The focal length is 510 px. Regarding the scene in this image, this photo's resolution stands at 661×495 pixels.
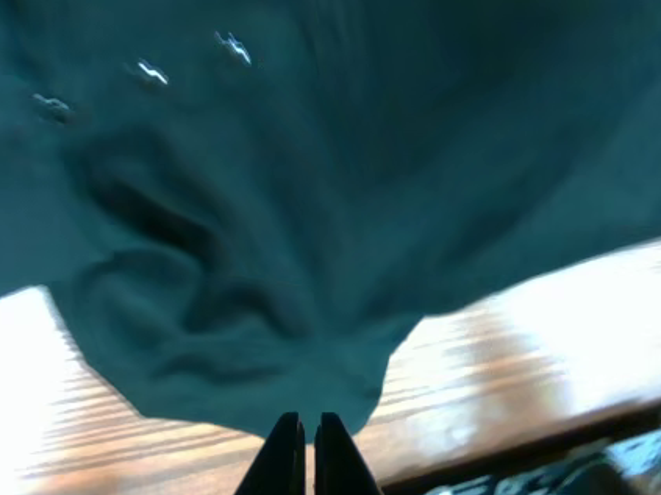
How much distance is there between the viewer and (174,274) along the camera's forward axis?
26.7 centimetres

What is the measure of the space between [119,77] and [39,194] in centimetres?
6.4

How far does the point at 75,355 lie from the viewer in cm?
27.5

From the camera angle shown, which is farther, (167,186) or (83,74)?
(167,186)

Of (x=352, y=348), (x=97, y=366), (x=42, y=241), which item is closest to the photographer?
(x=42, y=241)

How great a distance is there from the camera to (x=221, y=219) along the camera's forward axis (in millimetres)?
259

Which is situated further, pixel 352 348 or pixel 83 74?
pixel 352 348

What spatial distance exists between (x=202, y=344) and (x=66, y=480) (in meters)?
0.139

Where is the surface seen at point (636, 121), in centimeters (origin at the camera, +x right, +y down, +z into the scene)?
(18.9, -7.8, 31.7)

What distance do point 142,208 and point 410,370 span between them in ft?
0.736

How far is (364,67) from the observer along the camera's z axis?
246 millimetres

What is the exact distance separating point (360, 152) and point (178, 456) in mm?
242

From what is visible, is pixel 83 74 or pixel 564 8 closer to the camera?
pixel 83 74

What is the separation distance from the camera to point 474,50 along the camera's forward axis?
259 mm

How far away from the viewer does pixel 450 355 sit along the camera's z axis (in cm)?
37.5

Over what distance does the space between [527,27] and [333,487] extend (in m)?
0.264

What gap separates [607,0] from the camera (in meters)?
0.268

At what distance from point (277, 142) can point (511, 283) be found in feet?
0.649

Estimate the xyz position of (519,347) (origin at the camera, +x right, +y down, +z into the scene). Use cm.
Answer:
(14.6, 7.8, 39.6)

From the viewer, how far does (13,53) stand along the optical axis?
193mm

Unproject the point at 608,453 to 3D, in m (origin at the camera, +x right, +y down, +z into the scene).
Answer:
(0.258, 0.191, 0.471)

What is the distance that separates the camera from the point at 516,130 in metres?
0.292

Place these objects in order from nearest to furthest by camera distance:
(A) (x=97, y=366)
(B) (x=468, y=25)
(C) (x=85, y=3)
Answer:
(C) (x=85, y=3) → (B) (x=468, y=25) → (A) (x=97, y=366)
